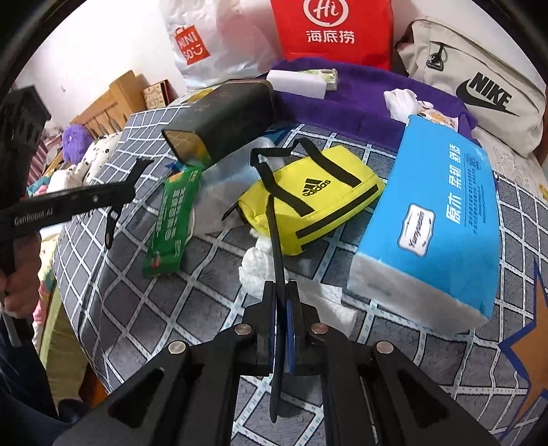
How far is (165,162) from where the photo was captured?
9.76 inches

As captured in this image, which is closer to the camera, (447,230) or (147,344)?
(447,230)

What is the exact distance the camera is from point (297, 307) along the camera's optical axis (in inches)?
3.69

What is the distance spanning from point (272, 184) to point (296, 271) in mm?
71

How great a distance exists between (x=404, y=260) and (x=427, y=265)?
0.012 metres

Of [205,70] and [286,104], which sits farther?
[205,70]

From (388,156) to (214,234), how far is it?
0.622 ft

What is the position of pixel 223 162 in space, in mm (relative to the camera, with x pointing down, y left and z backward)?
(-70, 55, -196)

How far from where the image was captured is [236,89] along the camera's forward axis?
0.661ft

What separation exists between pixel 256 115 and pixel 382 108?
181 mm

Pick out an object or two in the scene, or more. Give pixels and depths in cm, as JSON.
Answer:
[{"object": "blue tissue pack", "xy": [442, 220], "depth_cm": 8.4}, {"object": "green snack packet", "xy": [171, 220], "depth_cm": 18.4}]

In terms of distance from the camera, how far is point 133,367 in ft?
0.390

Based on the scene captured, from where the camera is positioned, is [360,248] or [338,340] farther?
[360,248]

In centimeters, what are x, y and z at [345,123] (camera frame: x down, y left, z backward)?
(-12.1, -7.4, -20.1)

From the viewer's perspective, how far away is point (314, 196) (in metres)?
0.151

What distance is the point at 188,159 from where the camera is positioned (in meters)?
0.223

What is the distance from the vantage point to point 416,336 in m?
0.104

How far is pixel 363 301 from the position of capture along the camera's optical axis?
0.126 metres
